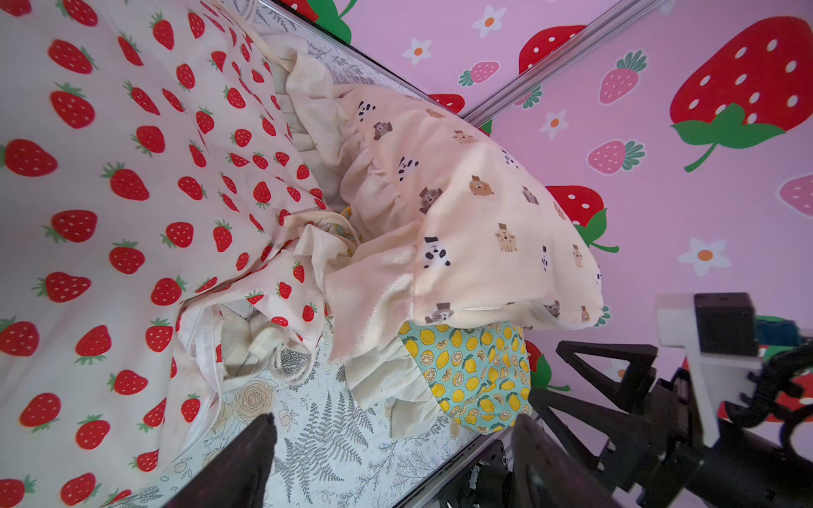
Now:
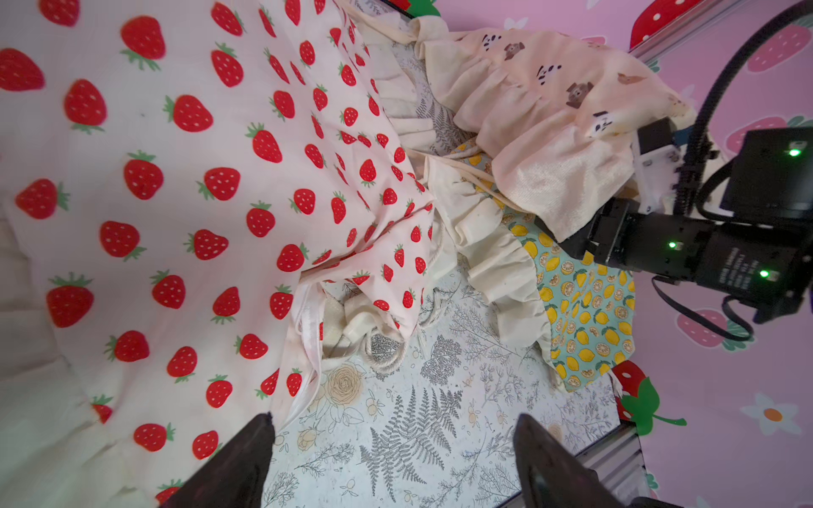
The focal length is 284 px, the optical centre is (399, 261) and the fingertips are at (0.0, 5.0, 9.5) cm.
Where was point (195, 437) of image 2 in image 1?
[64, 484]
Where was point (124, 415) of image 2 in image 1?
out of view
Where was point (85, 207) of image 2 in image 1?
out of view
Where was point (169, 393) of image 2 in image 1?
[25, 443]
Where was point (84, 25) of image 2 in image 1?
out of view
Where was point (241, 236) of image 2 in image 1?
[105, 275]
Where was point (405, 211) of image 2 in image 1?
[304, 228]
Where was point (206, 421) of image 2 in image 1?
[78, 465]
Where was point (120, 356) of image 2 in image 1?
out of view
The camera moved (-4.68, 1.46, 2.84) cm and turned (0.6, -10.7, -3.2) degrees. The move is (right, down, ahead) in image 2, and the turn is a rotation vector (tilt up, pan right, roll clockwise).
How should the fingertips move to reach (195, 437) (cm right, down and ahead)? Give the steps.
In image 1: (64, 484)
Lens distortion: small
With the camera's turn undone = (64, 484) rotated by (-0.6, 10.7, 3.2) degrees = (158, 435)
Parallax in x = 158 - 195 = -37 px
Pixels from centre = 158 - 399 = -241 px
Depth = (focal length * move right - pixels from centre * move ahead) / parallax = (284 * (-4.68) - (-241) * 2.84) / (-37) = (-1329.12 - (-684.44)) / (-37) = -644.68 / (-37) = 17.4 cm
Right of the camera ≈ -12.5 cm
Down from the camera ≈ 10.1 cm
Offset = (right, down, depth) - fingertips = (-12.5, 10.1, 17.4) - (0.0, 5.0, 9.5) = (-12.5, 5.1, 7.9) cm
Would the fingertips close on that exact spot? no
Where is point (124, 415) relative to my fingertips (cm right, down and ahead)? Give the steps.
In image 1: out of view, so can't triangulate
Depth by eye ≈ 15.0 cm
Right of the camera ≈ -14.6 cm
Down from the camera ≈ 7.7 cm
Offset = (right, down, depth) - fingertips = (-14.6, 7.7, 15.0) - (0.0, 5.0, 9.5) = (-14.6, 2.7, 5.5) cm
Would the fingertips close on that exact spot? no
